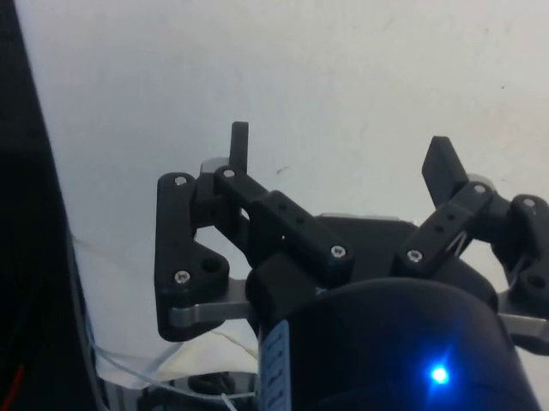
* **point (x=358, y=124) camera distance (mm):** 498
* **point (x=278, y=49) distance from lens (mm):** 452
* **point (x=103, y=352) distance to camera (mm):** 746
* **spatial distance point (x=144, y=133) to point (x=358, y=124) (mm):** 207
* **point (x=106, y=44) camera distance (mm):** 453
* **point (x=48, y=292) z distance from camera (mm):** 1077
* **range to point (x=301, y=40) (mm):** 447
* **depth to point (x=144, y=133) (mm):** 509
